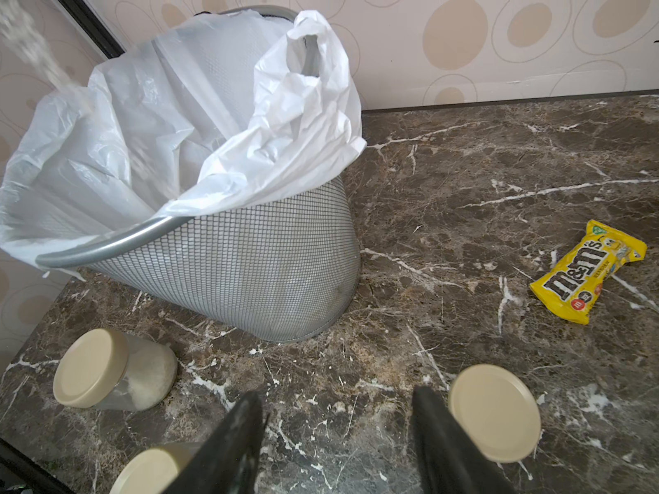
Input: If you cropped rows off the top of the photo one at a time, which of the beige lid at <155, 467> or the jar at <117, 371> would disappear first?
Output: the jar
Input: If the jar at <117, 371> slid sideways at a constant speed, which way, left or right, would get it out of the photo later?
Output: right
